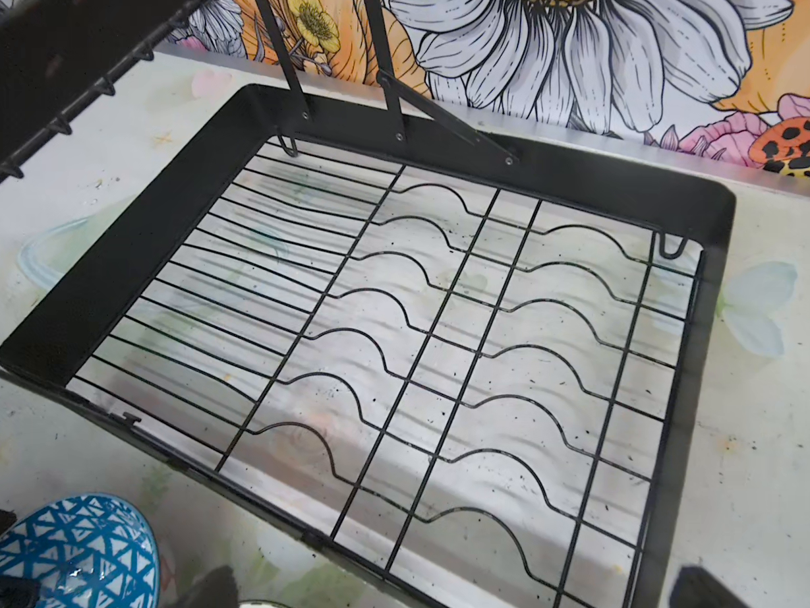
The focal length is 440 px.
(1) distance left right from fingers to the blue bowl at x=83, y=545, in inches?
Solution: 8.2 inches left to line up with the blue bowl at x=83, y=545.
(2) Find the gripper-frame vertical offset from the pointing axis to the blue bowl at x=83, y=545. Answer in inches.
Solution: In the gripper frame, the vertical correction needed to align with the blue bowl at x=83, y=545 is 4.8 inches down.
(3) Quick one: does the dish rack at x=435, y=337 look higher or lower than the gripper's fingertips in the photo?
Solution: In the photo, the dish rack at x=435, y=337 appears higher than the gripper's fingertips.
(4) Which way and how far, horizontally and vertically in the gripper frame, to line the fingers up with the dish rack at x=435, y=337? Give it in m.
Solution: To center the dish rack at x=435, y=337 on the tool axis, the gripper moves 0.011 meters left and 0.049 meters down.
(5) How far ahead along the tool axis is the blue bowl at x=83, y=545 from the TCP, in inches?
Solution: Close to 4.6 inches.
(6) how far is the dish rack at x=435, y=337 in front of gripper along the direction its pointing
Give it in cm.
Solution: The dish rack at x=435, y=337: 21.2 centimeters.
